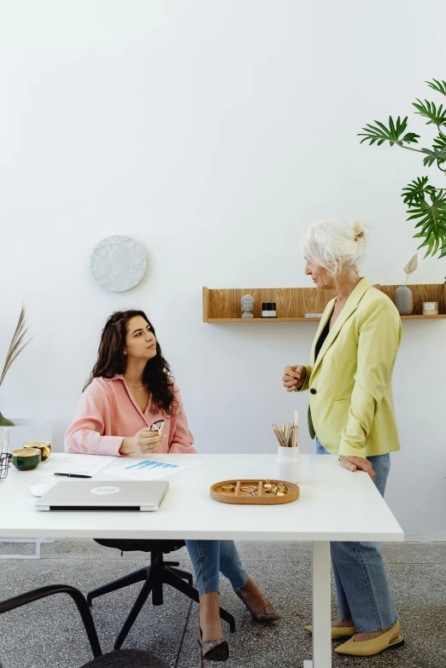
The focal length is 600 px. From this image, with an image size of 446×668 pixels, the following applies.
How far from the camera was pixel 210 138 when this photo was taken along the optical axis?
3.49 metres

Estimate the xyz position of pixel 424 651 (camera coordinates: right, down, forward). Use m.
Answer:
(0.76, 1.21, 2.28)

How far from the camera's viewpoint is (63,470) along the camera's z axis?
202cm

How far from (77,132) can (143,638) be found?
8.95 feet

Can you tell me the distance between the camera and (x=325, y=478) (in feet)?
6.19

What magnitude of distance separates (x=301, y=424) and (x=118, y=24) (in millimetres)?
2577

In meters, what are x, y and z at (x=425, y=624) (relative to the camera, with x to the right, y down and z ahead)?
(0.84, 1.21, 2.49)

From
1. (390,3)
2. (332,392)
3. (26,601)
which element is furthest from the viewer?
(390,3)

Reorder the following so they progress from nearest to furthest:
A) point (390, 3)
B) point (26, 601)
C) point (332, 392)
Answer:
point (26, 601) < point (332, 392) < point (390, 3)

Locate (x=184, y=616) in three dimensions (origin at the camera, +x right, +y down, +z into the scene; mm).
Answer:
(-168, 1221, 2586)

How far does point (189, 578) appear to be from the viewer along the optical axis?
2.72m

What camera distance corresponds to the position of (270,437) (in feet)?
11.6

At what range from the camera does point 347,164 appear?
344 centimetres

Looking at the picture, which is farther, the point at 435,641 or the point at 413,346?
the point at 413,346

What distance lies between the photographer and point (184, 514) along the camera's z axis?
155cm

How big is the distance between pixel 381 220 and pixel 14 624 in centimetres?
275

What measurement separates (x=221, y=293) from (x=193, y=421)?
0.77 metres

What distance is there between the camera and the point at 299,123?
345 cm

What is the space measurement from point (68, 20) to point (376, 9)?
1.78 m

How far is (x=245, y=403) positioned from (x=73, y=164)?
5.74ft

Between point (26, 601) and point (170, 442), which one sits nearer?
point (26, 601)

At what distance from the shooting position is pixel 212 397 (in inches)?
139

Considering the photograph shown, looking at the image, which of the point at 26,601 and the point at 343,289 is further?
the point at 343,289
